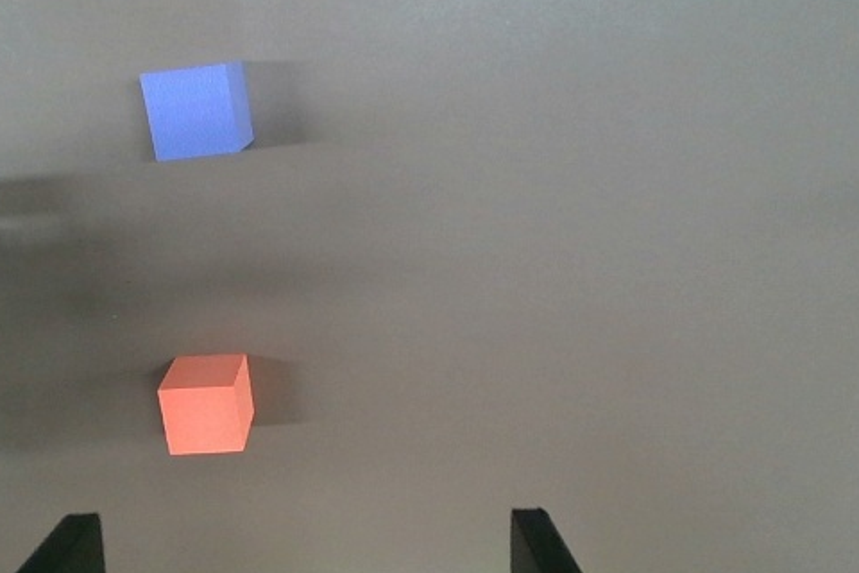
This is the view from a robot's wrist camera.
Question: With a dark bar growing down from the image's top, would the orange block @ (203,393) stay uncovered longer than the blue block @ (199,104)?
Answer: yes

Question: Ranking the objects by how close they appear to the image's bottom edge, closest first, does the orange block @ (203,393) rank above the blue block @ (199,104)?
Answer: yes

